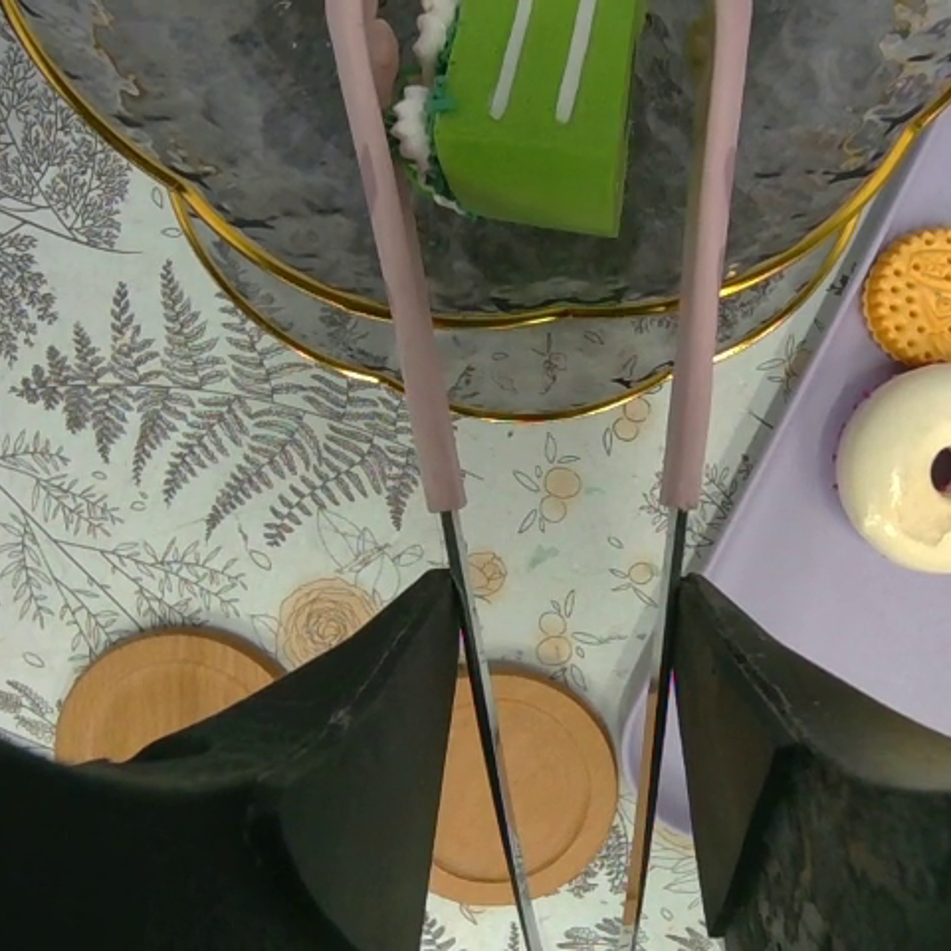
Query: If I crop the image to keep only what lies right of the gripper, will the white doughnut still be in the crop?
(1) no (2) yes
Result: (2)
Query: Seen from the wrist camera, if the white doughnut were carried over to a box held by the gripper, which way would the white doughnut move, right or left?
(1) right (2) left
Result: (2)
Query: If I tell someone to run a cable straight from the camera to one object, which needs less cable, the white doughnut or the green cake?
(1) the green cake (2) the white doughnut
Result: (1)
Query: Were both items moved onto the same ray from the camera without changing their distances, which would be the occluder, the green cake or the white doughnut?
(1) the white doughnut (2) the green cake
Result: (2)
